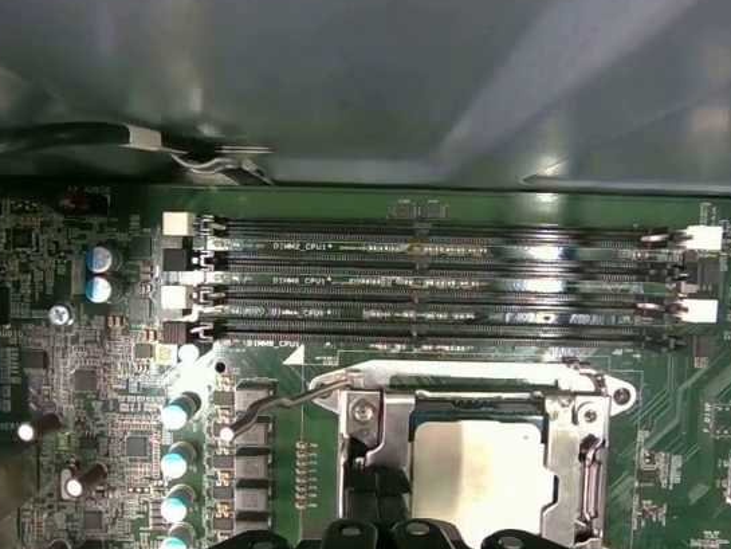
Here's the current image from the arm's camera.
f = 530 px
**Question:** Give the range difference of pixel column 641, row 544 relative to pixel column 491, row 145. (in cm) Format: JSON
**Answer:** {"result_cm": 5.6}

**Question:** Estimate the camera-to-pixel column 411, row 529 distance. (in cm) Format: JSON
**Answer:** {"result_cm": 11.4}

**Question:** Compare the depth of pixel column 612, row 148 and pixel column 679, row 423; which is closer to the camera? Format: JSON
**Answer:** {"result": "pixel column 612, row 148"}

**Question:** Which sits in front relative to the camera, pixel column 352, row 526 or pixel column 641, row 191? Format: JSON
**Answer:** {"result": "pixel column 352, row 526"}

